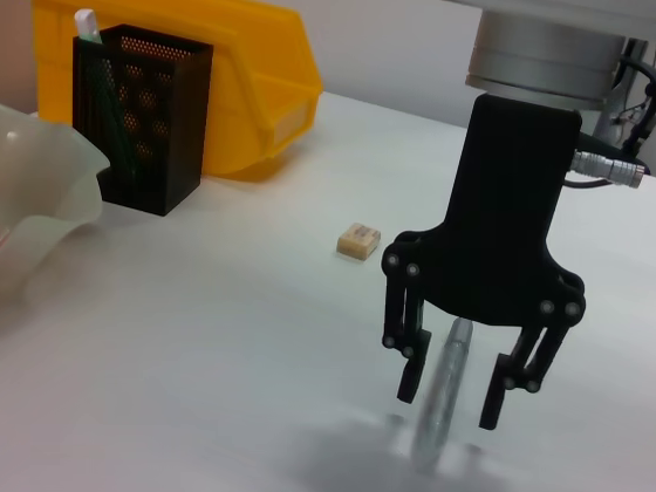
1. Check whether the tan eraser at (x=359, y=238) measures more than 1.5 inches from side to side.
No.
2. Out of the yellow bin at (x=236, y=81) and the grey art knife at (x=443, y=384), which one is the farther away?
The yellow bin.
3. depth of the pale wavy fruit plate at (x=62, y=172)
A rough figure will do.
18 inches.
